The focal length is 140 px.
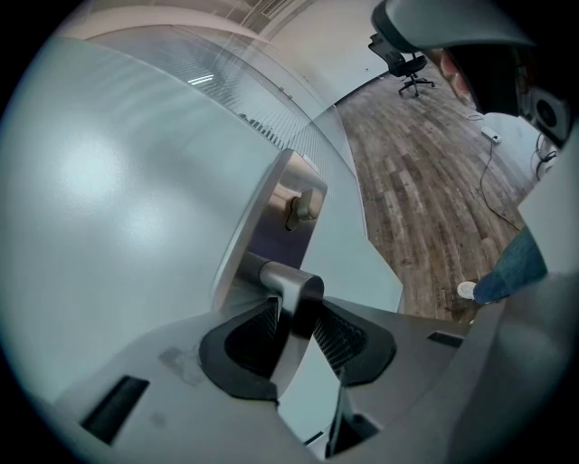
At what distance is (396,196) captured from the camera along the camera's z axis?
1.004 m

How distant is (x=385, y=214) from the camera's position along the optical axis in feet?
3.343

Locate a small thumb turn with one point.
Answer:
(303, 207)

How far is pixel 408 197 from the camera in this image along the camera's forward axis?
91.7 cm

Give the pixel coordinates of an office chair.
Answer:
(412,67)

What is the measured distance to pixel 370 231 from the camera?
1059 millimetres

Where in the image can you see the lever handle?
[288, 279]

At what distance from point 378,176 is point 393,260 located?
89.3 centimetres

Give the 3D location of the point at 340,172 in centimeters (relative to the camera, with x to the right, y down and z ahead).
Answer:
(41.9, -50.1, 107.3)

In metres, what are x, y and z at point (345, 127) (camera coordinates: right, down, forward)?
(1.051, -2.036, 2.189)

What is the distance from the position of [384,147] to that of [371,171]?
42.6cm

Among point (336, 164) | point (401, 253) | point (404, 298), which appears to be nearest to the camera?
point (404, 298)

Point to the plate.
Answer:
(269,217)

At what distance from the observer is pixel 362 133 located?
5.662 feet

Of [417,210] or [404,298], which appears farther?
[417,210]

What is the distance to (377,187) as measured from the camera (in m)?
1.182

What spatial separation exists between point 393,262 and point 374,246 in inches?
7.59

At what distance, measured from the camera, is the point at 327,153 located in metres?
0.996

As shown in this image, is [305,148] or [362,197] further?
[362,197]

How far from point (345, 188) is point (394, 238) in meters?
0.554

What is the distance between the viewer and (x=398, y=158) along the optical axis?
1.113 m
